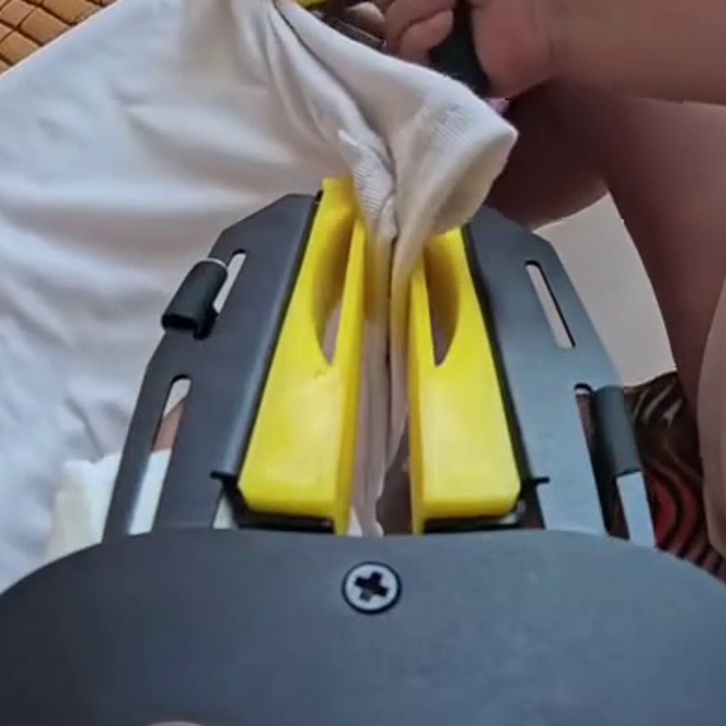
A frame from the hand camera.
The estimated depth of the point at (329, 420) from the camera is 8 centimeters.
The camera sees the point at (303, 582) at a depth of 6 centimeters.
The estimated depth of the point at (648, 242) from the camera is 25 centimeters.
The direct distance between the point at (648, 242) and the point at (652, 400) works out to 8 centimeters.
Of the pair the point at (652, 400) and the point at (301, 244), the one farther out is the point at (652, 400).
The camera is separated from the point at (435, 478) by 7 centimeters.
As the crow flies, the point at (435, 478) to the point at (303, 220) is 6 centimeters.
